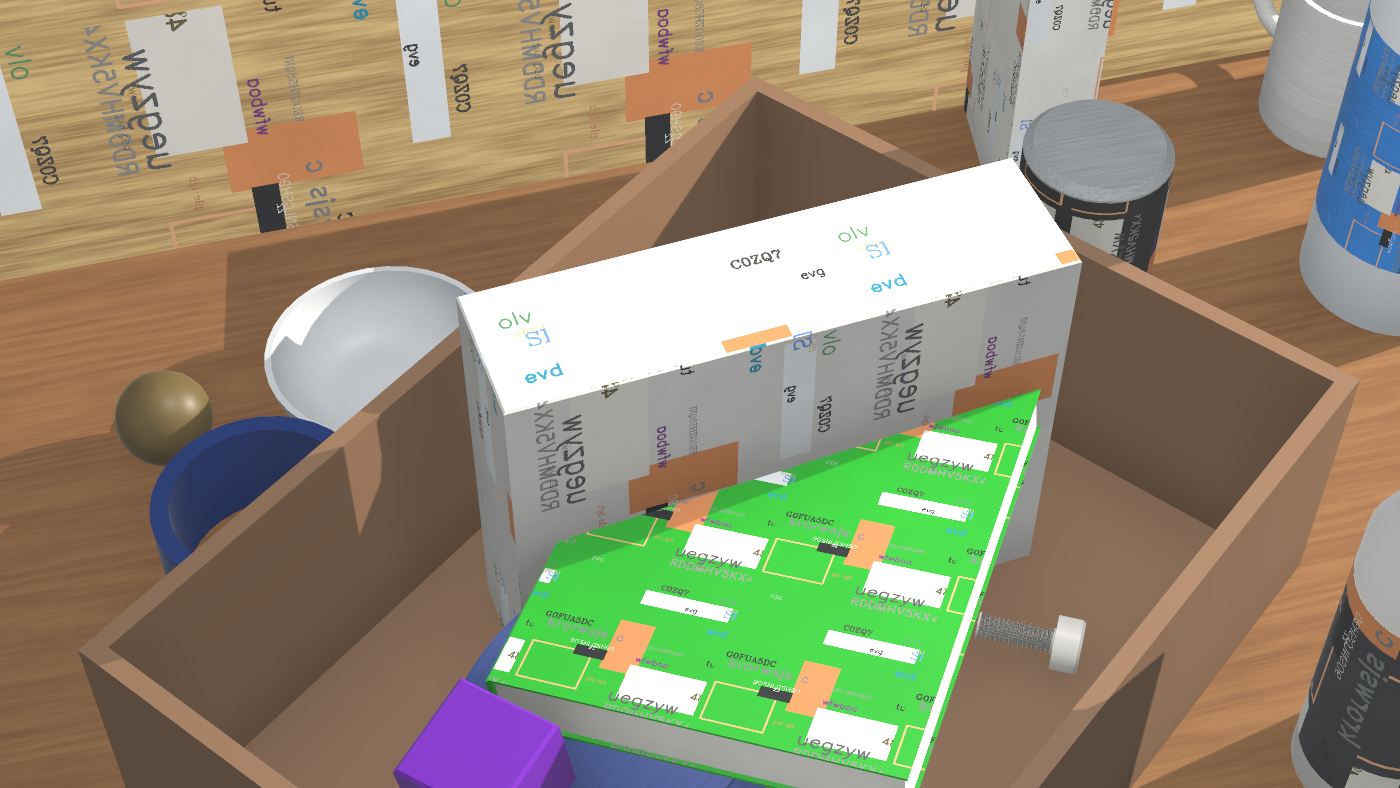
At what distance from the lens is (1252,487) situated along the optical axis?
0.853 m

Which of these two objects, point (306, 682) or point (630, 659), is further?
point (306, 682)

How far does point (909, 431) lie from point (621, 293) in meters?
0.132

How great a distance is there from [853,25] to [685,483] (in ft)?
2.139

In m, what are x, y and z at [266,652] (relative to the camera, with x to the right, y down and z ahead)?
(-0.172, 0.102, 0.891)

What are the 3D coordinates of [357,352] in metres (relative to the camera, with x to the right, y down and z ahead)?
(-0.161, -0.019, 1.056)

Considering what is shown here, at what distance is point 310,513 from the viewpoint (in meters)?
0.869

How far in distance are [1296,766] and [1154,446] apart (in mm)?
153

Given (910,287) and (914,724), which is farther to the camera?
(910,287)

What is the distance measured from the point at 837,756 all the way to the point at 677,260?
196 mm

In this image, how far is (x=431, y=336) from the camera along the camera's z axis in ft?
3.474

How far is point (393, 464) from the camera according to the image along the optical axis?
902mm

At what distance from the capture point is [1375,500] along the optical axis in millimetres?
1003

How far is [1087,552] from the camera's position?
0.980m

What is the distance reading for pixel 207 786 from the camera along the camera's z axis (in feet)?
2.630

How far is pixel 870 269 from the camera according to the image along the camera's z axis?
33.11 inches

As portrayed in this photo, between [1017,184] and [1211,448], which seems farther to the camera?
[1211,448]
